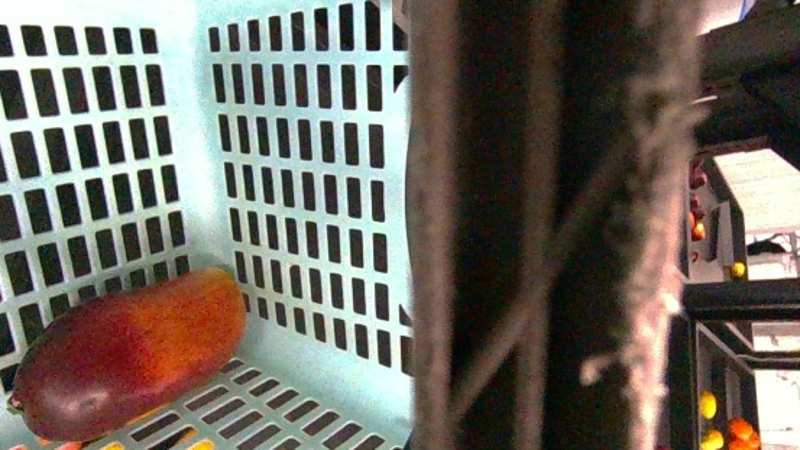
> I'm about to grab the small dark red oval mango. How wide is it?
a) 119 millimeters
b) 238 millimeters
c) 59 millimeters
c
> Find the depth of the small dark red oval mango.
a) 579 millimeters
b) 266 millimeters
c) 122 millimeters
b
